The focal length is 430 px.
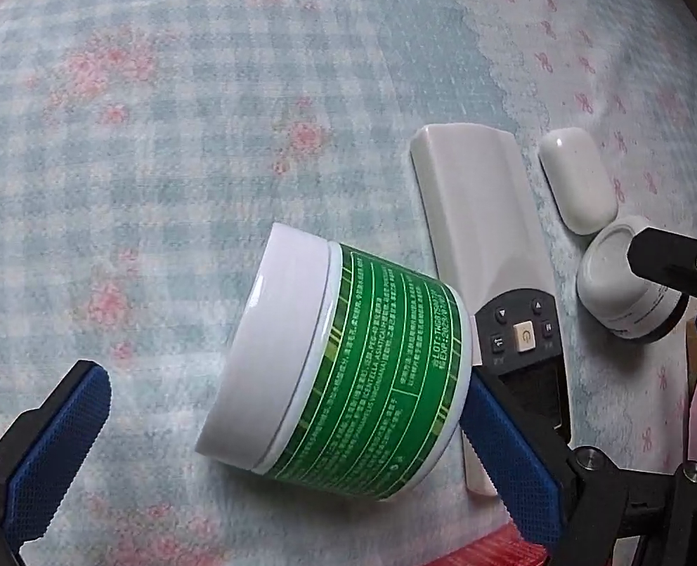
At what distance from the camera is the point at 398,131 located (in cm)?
18.3

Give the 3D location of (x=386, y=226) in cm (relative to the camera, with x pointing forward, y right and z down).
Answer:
(17.2, 1.5, -2.2)

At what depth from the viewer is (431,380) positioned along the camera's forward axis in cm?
9.6

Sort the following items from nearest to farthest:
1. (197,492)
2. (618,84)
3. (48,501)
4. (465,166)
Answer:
(48,501), (197,492), (465,166), (618,84)

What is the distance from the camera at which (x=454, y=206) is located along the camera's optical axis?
16.6 centimetres

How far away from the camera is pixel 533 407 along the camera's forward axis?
16.5 centimetres

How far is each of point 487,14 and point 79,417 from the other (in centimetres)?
29.2

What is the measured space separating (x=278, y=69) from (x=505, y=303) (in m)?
0.137

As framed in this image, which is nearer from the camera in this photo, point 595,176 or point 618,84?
point 595,176

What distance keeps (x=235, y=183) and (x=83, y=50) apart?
0.095 meters

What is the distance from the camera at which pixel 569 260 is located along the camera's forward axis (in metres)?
0.207

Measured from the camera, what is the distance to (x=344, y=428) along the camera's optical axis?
91mm

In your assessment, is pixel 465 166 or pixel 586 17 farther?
pixel 586 17

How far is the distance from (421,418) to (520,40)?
0.248 meters

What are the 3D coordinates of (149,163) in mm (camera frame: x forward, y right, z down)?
(144, -73, -44)

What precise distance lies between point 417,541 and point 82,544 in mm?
126

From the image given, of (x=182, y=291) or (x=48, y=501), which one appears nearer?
(x=48, y=501)

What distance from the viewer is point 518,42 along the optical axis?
0.230m

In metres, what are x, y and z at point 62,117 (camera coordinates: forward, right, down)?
(0.134, -0.111, -0.064)

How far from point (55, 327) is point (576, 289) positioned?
0.234 metres

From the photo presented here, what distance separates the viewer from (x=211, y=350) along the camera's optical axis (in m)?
0.140

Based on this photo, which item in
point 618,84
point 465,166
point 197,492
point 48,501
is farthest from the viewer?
point 618,84

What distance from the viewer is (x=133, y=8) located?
0.153 metres
